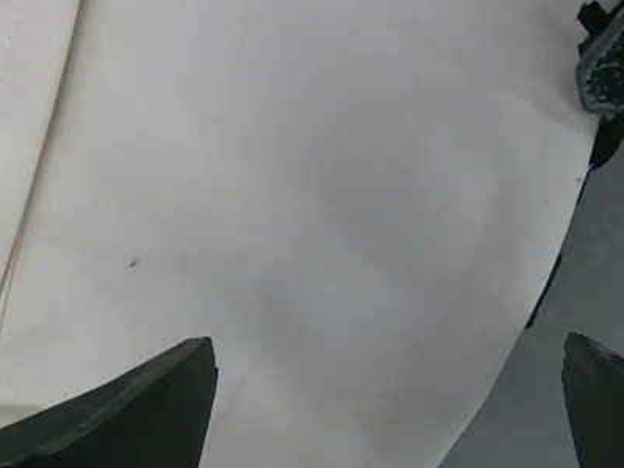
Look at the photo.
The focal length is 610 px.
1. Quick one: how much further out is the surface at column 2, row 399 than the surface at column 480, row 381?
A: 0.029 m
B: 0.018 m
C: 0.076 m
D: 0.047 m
D: 0.047 m
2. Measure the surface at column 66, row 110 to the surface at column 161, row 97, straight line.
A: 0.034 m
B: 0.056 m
A: 0.034 m
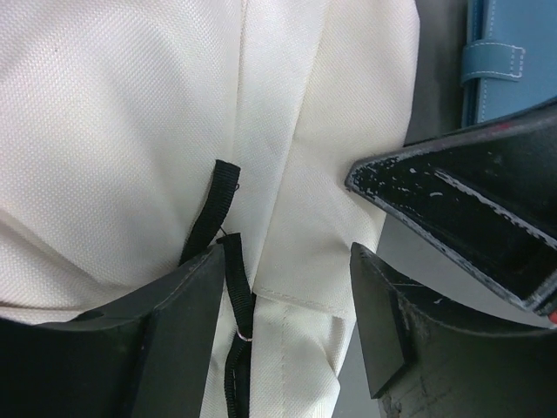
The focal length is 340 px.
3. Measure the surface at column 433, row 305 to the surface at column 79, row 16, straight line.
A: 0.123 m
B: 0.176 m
A: 0.123 m
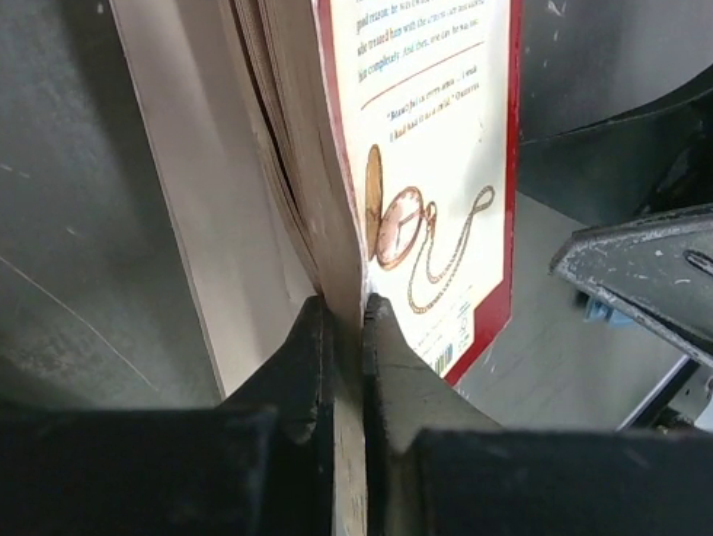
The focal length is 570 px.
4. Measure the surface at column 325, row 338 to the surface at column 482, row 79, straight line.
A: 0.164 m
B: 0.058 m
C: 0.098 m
C: 0.098 m
